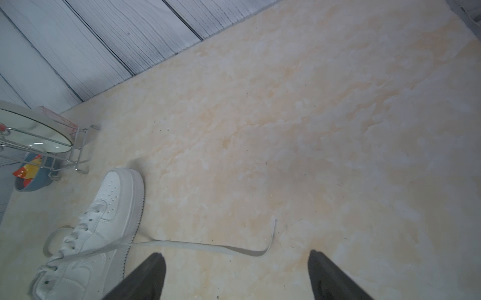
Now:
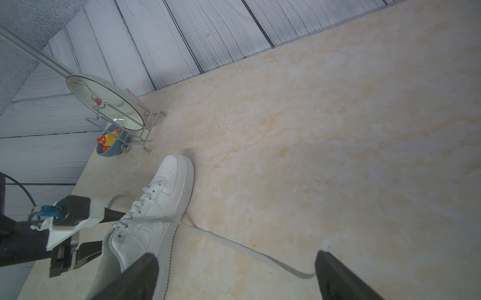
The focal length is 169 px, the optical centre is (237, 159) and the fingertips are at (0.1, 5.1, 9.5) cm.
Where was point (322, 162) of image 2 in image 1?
[260, 145]
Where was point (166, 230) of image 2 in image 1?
[112, 258]
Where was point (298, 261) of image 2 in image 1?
[252, 242]
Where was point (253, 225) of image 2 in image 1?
[208, 221]
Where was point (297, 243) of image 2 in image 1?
[249, 226]
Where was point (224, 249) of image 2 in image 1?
[184, 253]
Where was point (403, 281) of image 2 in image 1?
[334, 231]
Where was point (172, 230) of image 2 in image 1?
[121, 255]
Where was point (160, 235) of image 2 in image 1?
[105, 266]
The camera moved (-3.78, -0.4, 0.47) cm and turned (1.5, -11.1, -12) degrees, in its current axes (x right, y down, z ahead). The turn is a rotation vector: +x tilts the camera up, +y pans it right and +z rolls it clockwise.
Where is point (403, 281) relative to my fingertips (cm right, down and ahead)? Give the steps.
Same point in image 1: (334, 231)
Lens distortion: small
With the camera's turn undone = (334, 231) rotated by (-1.5, 11.1, 12) degrees = (364, 272)
Parallax in x = 364 − 403 = -39 px
Pixels from centre = 364 − 237 = 127 px
Depth = (focal length × move right − pixels from centre × move ahead) ÷ parallax = (169 × (-3.78) − 127 × 0.47) ÷ (-39) = (-638.82 − 59.69) ÷ (-39) = -698.51 ÷ (-39) = 17.9 cm
Right of the camera ≈ 17.8 cm
Down from the camera ≈ 12.1 cm
From the fingertips = (right, down, depth) − fingertips = (17.8, 12.1, 17.9) − (0.1, 5.1, 9.5) = (17.7, 7.0, 8.4) cm
Would closing now pinch that exact spot? no
